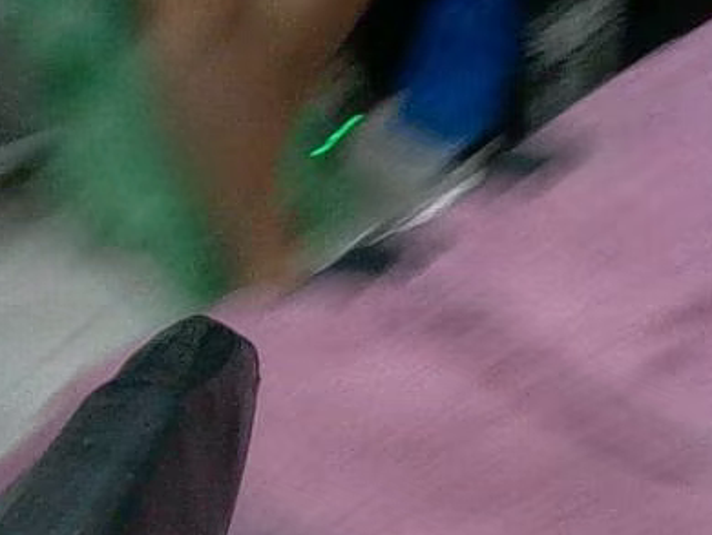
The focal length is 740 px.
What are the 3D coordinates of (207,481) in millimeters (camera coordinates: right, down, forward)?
(-16, 23, 83)

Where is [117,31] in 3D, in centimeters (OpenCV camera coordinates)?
(-27.6, -27.4, 94.1)

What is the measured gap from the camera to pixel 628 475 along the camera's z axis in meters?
0.218

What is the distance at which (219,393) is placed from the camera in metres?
0.086

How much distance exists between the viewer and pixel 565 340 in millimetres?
281

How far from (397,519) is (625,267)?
0.618ft

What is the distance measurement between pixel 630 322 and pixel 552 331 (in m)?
0.036

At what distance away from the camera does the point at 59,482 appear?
65 millimetres

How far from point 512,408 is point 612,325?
7.1cm

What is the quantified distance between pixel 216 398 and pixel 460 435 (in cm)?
16.4

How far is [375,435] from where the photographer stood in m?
0.238

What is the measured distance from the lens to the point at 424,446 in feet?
0.763

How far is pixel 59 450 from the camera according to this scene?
0.068 m

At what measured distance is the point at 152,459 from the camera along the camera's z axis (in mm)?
68

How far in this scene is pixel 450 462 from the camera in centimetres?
22.5

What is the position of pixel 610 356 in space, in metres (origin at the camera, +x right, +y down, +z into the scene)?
(0.095, 0.033, 0.270)
